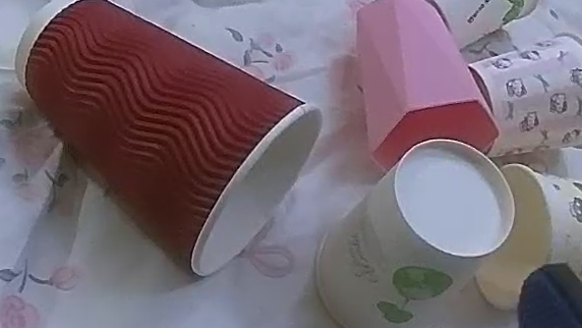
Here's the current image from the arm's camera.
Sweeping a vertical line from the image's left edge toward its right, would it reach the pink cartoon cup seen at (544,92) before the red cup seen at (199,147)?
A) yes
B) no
B) no
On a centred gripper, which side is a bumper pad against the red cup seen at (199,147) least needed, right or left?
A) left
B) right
B) right
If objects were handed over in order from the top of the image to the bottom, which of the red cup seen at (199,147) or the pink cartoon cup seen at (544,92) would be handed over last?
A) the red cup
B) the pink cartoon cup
A) the red cup
